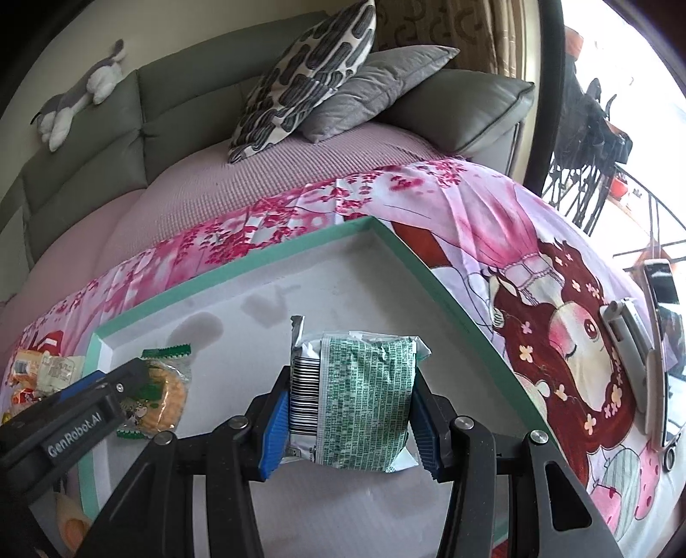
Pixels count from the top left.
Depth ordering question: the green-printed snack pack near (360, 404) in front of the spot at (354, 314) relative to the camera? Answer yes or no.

yes

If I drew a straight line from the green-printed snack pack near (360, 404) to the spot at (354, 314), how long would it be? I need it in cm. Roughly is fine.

9

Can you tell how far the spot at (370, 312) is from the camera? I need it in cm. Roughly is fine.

19

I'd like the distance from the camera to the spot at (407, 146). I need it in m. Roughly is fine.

0.42

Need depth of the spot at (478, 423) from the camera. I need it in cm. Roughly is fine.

7

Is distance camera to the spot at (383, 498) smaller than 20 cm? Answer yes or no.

yes

